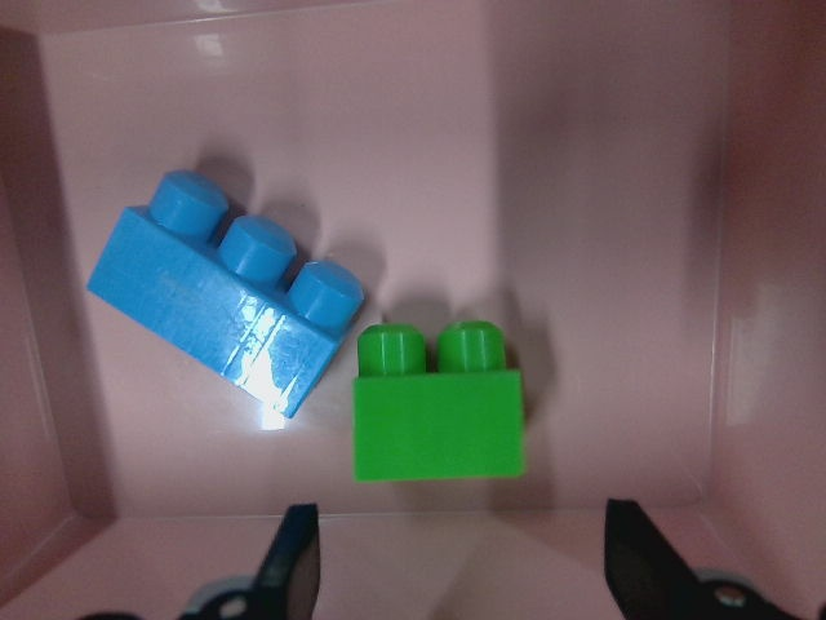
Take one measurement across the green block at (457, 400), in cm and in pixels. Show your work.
Physical size ~ 6.2 cm
Endpoints: (354, 404), (522, 398)
Size in the image = sqrt((522 - 354)**2 + (404 - 398)**2) = 168 px
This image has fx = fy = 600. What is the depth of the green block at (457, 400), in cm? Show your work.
Depth = focal length * physical size / size in the image = 600 * 6.2 / 168 = 22.1 cm
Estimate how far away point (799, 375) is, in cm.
19.7
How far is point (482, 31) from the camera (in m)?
0.229
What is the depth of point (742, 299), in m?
0.232
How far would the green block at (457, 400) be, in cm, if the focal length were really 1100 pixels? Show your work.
Depth = focal length * physical size / size in the image = 1100 * 6.2 / 168 = 40.6 cm
